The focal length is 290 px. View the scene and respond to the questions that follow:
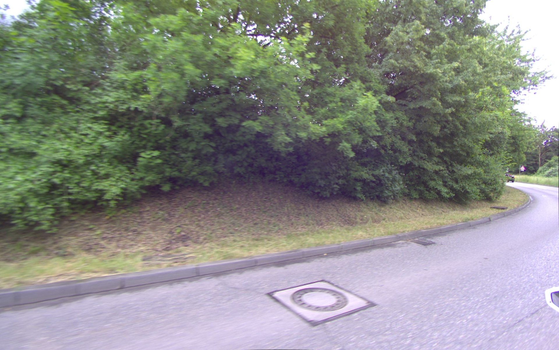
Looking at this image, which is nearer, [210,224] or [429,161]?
[210,224]

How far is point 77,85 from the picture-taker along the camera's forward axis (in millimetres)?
5971

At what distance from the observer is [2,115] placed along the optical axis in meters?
5.29

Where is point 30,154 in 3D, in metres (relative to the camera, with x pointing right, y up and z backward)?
(-4.49, 0.39, -5.12)

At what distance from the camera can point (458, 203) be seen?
13135mm

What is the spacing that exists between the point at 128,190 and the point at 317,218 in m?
4.68

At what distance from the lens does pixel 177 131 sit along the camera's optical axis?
24.3ft

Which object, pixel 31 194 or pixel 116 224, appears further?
pixel 116 224

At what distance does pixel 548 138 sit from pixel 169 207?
93.2m

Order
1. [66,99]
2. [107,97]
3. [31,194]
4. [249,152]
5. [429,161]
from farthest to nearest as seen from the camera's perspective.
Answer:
1. [429,161]
2. [249,152]
3. [66,99]
4. [107,97]
5. [31,194]

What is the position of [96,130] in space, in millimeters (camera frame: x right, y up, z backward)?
(-3760, 902, -5827)

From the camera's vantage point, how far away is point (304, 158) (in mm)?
8944

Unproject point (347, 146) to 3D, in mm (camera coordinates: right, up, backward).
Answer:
(1575, 706, -6837)

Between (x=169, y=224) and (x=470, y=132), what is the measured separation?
39.0 ft

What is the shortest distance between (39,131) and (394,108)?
9.42 m

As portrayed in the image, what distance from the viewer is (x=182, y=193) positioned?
23.0 feet

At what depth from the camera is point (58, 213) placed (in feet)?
17.1

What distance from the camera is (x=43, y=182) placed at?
4807 millimetres

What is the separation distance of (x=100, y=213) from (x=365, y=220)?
6864 millimetres

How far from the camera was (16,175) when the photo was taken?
4.73m

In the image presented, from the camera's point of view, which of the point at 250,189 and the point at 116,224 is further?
the point at 250,189

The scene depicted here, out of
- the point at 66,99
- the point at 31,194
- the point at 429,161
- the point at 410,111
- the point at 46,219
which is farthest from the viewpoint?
the point at 429,161

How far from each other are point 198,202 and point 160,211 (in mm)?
932
